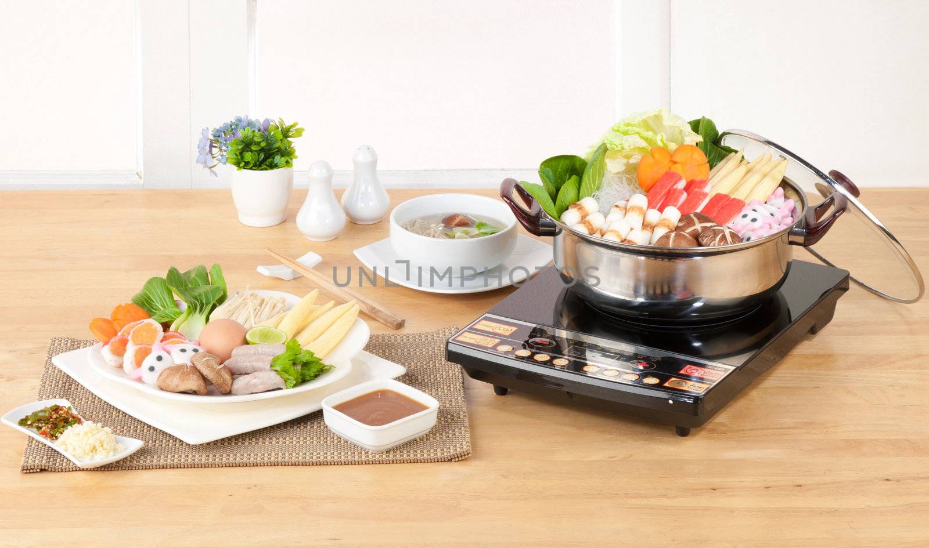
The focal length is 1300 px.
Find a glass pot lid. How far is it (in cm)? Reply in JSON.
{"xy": [850, 228], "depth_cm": 146.6}
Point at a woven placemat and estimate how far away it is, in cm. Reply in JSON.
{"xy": [284, 435], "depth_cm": 126.5}
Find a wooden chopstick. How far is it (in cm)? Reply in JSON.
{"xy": [343, 292], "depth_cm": 156.1}
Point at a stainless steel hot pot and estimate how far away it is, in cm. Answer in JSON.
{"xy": [681, 267], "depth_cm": 128.7}
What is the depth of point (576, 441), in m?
1.271
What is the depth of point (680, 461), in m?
1.238
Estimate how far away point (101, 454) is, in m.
1.205
